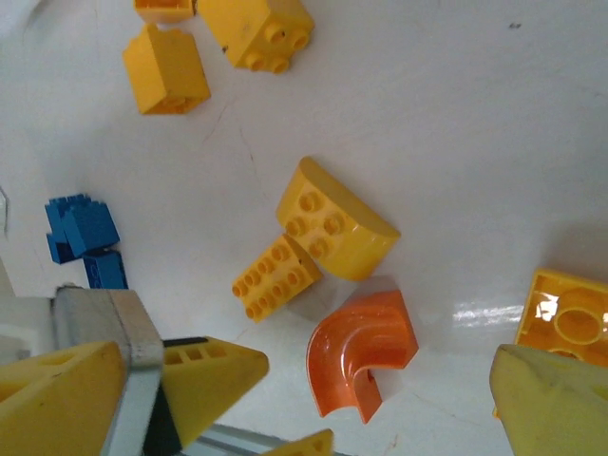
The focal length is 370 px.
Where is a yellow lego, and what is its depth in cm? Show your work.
Pixel: (258, 33)
Opposite edges: (215, 37), (309, 37)
Size in the image = 309 - 215 = 94 px
Physical size: about 4.3 cm
Depth = focal length * physical size / size in the image = 370 * 4.3 / 94 = 16.9 cm
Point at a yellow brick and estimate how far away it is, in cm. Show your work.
Pixel: (283, 271)
Opposite edges: (259, 258), (288, 299)
Size in the image = sqrt((288 - 259)^2 + (299 - 258)^2) = 50 px
Physical size: about 2.9 cm
Depth = focal length * physical size / size in the image = 370 * 2.9 / 50 = 21.5 cm
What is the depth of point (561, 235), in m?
0.14
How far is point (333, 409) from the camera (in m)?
0.21
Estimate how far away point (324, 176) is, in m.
0.18
